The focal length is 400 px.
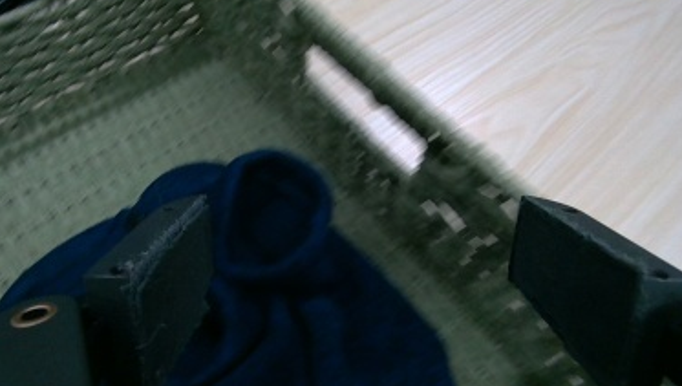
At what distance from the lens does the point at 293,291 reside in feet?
0.542

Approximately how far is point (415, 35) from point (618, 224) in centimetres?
20.5

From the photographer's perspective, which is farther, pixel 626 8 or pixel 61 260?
pixel 626 8

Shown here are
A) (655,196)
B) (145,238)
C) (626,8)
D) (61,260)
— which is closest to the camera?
(145,238)

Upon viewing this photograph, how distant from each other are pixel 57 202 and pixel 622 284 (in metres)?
0.286

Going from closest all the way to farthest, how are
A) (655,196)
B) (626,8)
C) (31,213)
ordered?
(31,213)
(655,196)
(626,8)

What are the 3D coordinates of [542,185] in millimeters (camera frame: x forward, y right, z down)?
(272, 136, -5)

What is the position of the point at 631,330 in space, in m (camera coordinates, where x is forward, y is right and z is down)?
(0.067, 0.048, 0.023)

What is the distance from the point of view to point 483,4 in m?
0.355

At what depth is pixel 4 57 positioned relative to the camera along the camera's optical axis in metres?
0.230

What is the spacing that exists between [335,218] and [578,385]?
5.74 inches

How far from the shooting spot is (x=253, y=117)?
27.8 centimetres

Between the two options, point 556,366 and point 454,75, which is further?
point 454,75

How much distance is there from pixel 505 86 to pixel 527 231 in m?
0.253

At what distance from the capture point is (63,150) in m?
0.258

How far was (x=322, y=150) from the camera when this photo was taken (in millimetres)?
253

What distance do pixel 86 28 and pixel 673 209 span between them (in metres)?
0.402

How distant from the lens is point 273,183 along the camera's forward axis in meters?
0.197

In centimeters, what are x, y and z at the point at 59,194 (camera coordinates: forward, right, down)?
(24.5, -18.0, 0.1)

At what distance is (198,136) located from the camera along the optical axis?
269mm

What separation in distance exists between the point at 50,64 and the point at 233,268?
0.207 meters

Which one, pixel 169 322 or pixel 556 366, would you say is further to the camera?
pixel 556 366

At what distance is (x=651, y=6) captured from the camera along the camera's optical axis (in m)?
0.365
